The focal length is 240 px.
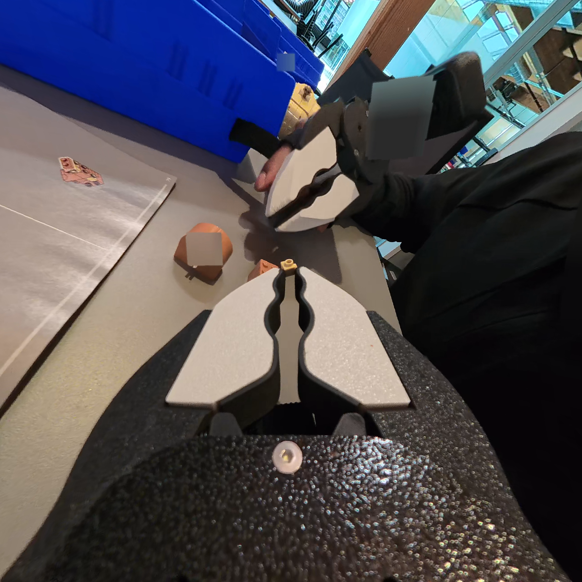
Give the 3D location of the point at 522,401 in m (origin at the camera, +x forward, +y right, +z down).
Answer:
(0.213, 0.202, 0.096)

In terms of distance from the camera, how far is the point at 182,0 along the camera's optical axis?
0.160 m

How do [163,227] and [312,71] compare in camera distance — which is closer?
[163,227]

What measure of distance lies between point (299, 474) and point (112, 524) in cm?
3.2

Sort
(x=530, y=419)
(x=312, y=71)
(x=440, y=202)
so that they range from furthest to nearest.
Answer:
(x=312, y=71) → (x=440, y=202) → (x=530, y=419)

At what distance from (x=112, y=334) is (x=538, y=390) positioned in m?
0.319

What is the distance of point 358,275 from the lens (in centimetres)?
31.7

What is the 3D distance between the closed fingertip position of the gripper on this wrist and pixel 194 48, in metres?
0.190

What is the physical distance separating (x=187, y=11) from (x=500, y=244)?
342mm

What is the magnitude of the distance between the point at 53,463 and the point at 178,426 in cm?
8.1

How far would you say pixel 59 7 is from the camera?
6.00 inches

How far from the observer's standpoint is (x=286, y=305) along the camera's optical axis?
21.3 centimetres

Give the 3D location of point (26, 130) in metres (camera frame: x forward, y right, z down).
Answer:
(0.155, -0.168, -0.102)

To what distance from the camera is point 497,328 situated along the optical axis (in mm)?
236

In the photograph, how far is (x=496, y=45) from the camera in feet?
11.322

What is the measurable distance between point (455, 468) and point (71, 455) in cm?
13.3

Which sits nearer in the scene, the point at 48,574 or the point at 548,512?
the point at 48,574

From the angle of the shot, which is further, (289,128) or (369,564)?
(289,128)

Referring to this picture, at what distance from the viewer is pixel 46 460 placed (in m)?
0.093

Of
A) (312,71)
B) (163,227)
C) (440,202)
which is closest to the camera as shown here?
(163,227)

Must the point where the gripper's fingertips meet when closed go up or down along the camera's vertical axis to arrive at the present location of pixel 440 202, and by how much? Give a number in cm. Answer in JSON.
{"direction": "up", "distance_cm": 12.2}

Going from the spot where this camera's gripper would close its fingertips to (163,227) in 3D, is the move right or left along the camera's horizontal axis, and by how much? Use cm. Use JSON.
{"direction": "left", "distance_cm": 9.3}

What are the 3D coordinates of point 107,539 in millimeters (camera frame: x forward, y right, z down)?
(39, -29, 40)

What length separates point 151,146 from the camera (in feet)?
0.710

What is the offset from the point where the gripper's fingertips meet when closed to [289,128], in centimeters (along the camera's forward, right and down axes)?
(19.1, -0.2, -21.1)

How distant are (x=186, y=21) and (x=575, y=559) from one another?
1.535 ft

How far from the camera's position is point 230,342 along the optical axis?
0.262ft
